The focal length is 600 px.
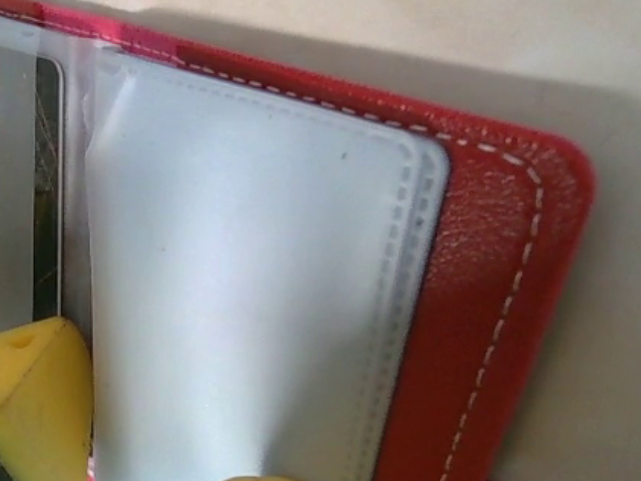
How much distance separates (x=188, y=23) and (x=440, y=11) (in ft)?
0.136

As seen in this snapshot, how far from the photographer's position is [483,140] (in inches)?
2.52

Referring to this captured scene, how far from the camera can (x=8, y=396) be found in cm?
8.5

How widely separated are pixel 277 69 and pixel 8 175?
0.241 ft

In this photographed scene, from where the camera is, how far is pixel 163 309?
9.5cm

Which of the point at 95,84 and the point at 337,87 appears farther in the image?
the point at 95,84

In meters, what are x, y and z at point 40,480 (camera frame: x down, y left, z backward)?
(0.039, 0.045, -0.090)

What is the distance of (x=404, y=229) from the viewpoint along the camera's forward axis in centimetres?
7.0

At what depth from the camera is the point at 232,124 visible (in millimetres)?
81

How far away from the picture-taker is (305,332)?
0.080 metres

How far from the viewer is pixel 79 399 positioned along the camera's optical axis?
0.109 m

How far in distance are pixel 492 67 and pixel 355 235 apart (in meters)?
0.023

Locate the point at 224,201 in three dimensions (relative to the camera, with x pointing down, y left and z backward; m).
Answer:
(-0.005, 0.014, -0.084)

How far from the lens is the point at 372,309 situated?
0.243ft

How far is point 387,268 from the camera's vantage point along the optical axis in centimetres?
7.2

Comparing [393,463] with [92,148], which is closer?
[393,463]

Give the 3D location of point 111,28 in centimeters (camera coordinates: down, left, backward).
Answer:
(-3.4, 3.4, -9.5)

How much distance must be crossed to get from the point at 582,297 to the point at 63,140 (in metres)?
0.089

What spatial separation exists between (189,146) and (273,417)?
0.041 m
